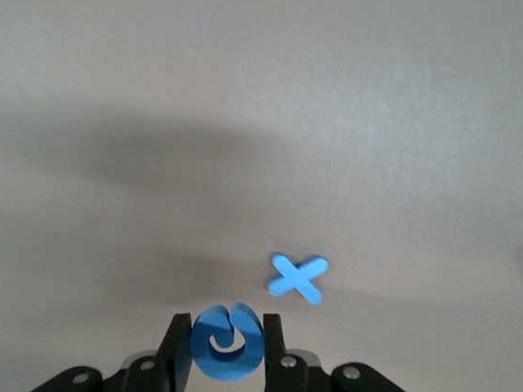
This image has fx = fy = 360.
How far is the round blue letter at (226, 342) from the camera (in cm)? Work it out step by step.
Real size ~ 2.9 cm
Edge pixels: (223, 306), (230, 381)
Size in the image = sqrt((230 - 223)**2 + (381 - 306)**2) = 75 px
Distance = focal length * real size / size in the image = 360 * 2.9 / 75 = 13.9 cm
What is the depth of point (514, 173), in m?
0.203
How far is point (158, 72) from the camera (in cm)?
19.9
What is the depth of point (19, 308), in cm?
22.6
